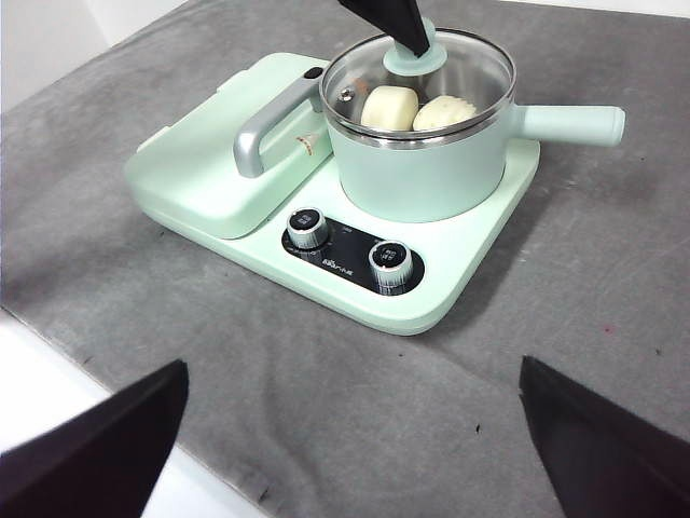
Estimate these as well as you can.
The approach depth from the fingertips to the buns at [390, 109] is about 328 millimetres.
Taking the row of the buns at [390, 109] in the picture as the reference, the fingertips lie below it.
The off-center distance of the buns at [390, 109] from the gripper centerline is 31 millimetres right.
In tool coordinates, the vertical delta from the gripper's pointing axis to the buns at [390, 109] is 40 millimetres up.
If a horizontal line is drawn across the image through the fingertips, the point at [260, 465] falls below it.
